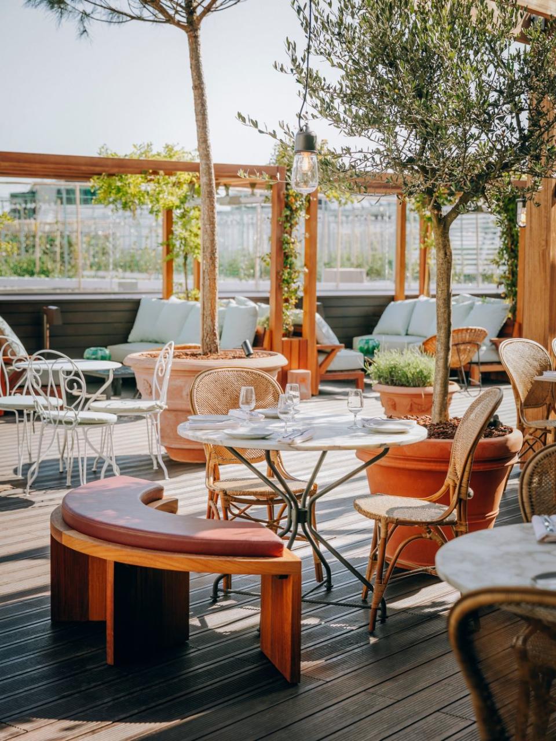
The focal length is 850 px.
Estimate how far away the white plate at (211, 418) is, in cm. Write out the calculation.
Opposite edges: (187, 418), (230, 418)
Real size ≈ 18.3 cm
Size in the image = 230 - 187 = 43 px
Distance = focal length × real size / size in the image = 850 × 18.3 / 43 = 361.7 cm
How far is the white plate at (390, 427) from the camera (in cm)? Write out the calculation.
Opposite edges: (362, 425), (412, 427)
Real size ≈ 20.4 cm
Size in the image = √((412 - 362)² + (427 - 425)²) = 50 px
Distance = focal length × real size / size in the image = 850 × 20.4 / 50 = 346.8 cm
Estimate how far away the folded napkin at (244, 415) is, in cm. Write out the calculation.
Opposite edges: (228, 413), (264, 417)
Real size ≈ 15.7 cm
Size in the image = √((264 - 228)² + (417 - 413)²) = 36 px
Distance = focal length × real size / size in the image = 850 × 15.7 / 36 = 370.7 cm
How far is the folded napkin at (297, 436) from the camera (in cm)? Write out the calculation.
Opposite edges: (278, 441), (312, 431)
Real size ≈ 13.6 cm
Size in the image = √((312 - 278)² + (441 - 431)²) = 35 px
Distance = focal length × real size / size in the image = 850 × 13.6 / 35 = 330.3 cm
